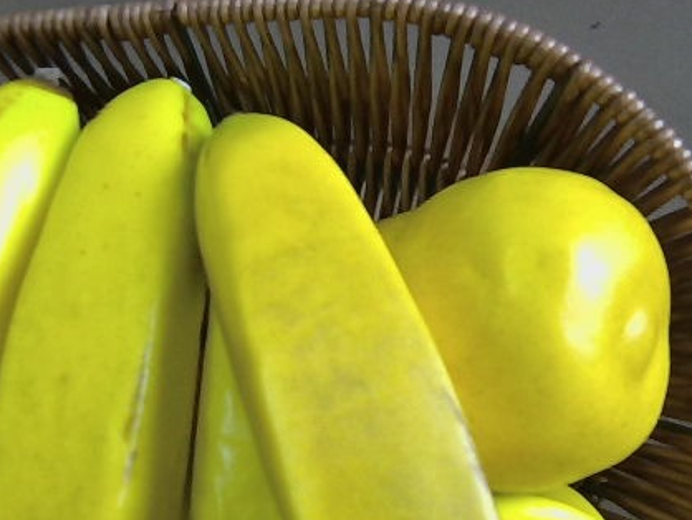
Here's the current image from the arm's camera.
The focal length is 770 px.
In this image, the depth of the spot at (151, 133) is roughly 18.7cm.
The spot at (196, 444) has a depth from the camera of 16.2cm.
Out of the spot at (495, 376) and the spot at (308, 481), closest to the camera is the spot at (308, 481).
